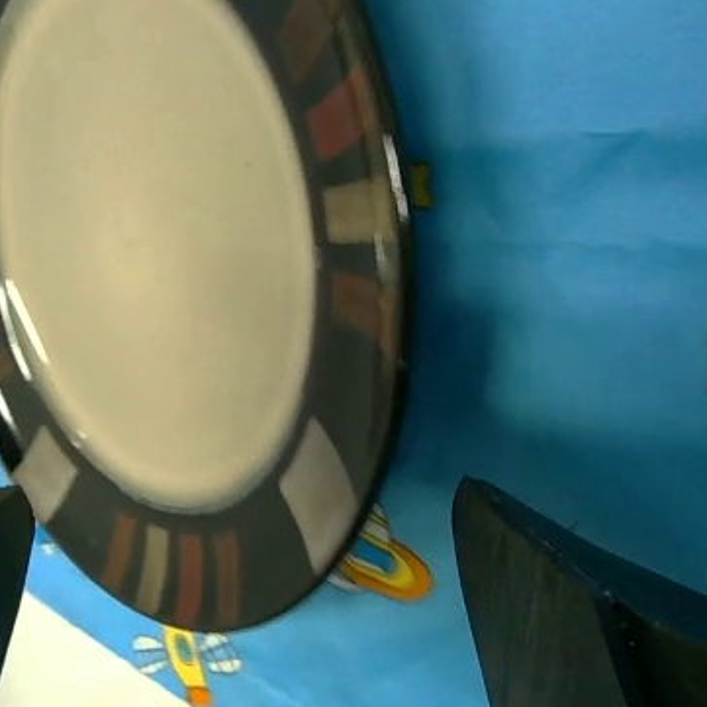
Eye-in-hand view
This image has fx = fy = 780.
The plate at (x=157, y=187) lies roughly 10.0 cm from the fingertips.
